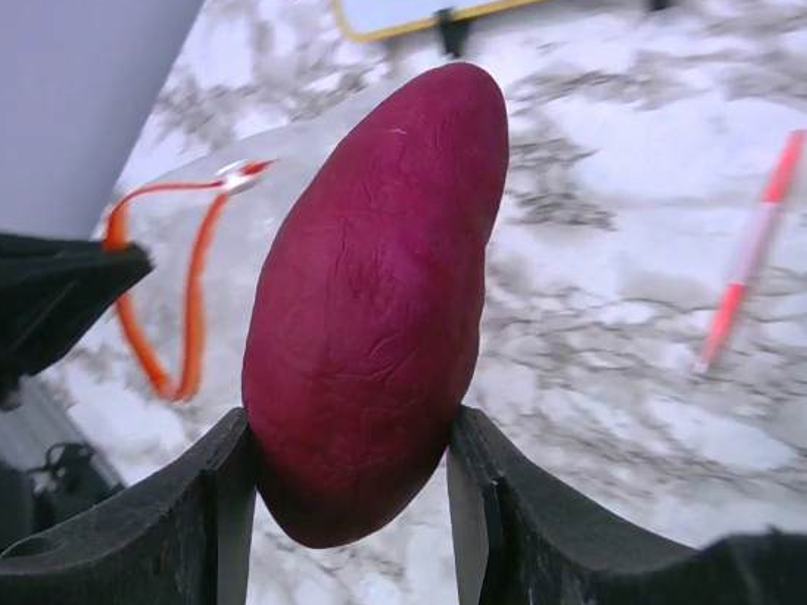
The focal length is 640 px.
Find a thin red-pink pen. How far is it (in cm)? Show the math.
Location: (766, 214)
Endpoints: (699, 373), (802, 130)
Apparent size = √((802 - 699)² + (373 - 130)²) = 264 px
Real size ≈ 14.5 cm
Depth = focal length × real size / apparent size = 640 × 14.5 / 264 = 35.2 cm
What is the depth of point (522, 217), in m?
0.433
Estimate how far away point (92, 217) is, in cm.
75.8
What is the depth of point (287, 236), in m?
0.127
